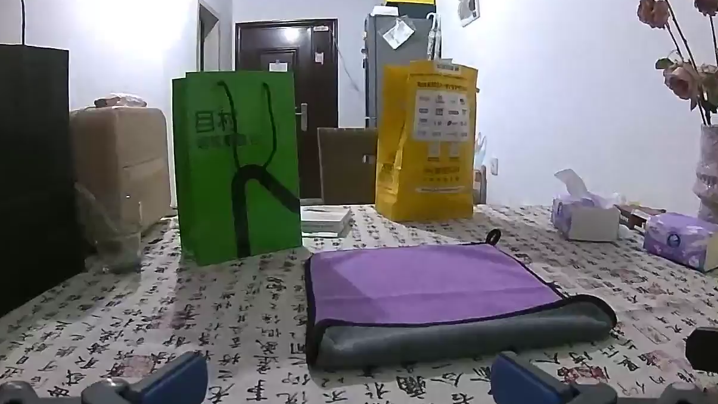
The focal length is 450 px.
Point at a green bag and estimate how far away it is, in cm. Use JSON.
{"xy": [239, 158], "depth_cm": 60.3}
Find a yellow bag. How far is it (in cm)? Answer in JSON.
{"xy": [426, 140], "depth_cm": 79.8}
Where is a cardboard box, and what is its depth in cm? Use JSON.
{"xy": [121, 165], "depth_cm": 61.2}
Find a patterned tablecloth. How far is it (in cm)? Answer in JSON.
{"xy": [245, 326], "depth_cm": 41.9}
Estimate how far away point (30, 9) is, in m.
2.408
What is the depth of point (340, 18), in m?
4.649
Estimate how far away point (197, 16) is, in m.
3.347
